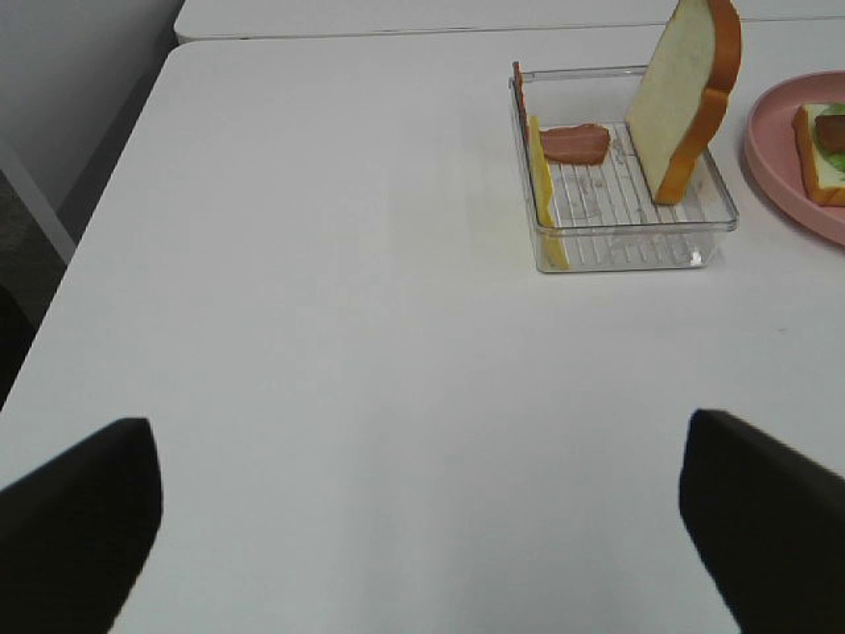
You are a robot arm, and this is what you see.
To grasp the standing bread slice near (680, 93), the jaws have to slide right.
The standing bread slice near (680, 93) is at a depth of 47 centimeters.
